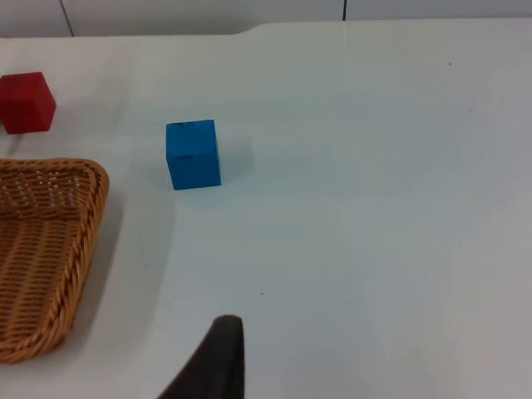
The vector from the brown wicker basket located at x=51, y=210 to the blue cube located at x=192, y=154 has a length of 14.4 cm.
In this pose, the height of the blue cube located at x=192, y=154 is 5.0 cm.
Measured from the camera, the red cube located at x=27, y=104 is 56.7 cm away.
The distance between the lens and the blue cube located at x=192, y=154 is 49.3 cm.
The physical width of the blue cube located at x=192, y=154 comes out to 5.1 cm.
